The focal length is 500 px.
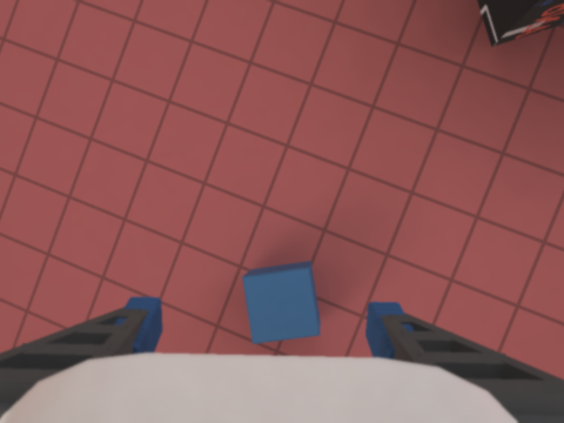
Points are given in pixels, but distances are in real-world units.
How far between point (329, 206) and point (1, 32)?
0.139 meters

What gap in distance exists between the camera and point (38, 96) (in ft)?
0.603

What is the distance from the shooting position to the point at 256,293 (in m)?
0.155

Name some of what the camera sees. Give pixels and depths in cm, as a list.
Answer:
- block [282,302]: 15.5 cm

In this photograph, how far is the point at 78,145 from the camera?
0.598 feet

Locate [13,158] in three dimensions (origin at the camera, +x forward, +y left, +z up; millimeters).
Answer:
(184, 101, 20)

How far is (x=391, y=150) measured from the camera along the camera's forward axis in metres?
0.173

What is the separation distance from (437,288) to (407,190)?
3.5cm

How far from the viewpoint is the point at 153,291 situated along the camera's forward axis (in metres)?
0.180

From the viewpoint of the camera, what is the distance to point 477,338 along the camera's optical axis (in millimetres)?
171

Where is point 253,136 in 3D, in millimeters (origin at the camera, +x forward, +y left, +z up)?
(177, 10, 26)

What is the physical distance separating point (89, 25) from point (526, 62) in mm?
154

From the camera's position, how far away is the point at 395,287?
173 mm

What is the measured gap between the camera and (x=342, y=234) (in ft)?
0.573

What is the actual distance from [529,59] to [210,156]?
0.113 metres
